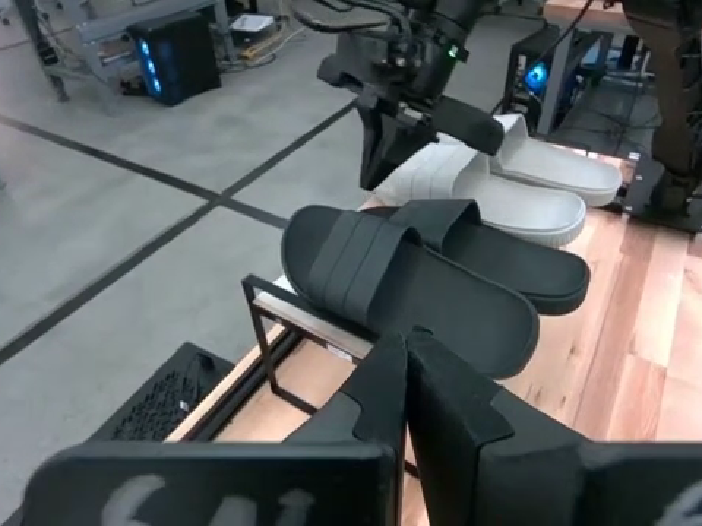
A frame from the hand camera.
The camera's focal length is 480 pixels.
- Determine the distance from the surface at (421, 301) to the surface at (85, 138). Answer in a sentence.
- The distance is about 3.24 m.
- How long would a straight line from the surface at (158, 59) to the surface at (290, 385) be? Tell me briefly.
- About 3.17 m apart.
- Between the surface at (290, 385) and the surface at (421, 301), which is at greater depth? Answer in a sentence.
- The surface at (290, 385), it's more distant.
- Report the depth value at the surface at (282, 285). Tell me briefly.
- 0.47 m, roughly.
